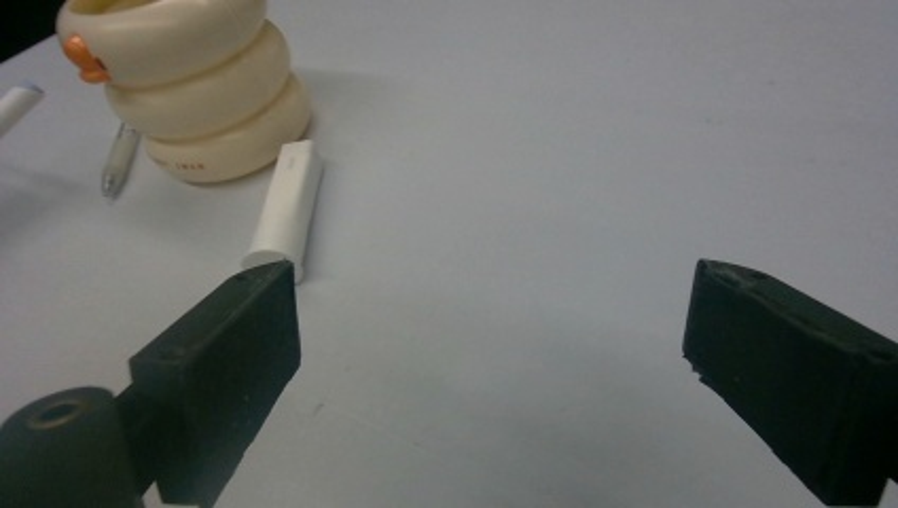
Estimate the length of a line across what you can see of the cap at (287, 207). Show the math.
Physical size ≈ 2.3 cm
Edge pixels: (265, 201), (312, 214)
Apparent size = √((312 - 265)² + (214 - 201)²) = 49 px
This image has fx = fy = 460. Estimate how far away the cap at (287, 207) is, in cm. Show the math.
Distance from the camera = focal length × physical size / apparent size = 460 × 2.3 / 49 = 21.6 cm
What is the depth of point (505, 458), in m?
0.156
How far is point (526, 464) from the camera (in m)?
0.154
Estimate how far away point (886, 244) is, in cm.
18.6
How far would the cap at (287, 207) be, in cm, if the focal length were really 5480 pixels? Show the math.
Distance from the camera = focal length × physical size / apparent size = 5480 × 2.3 / 49 = 257.2 cm
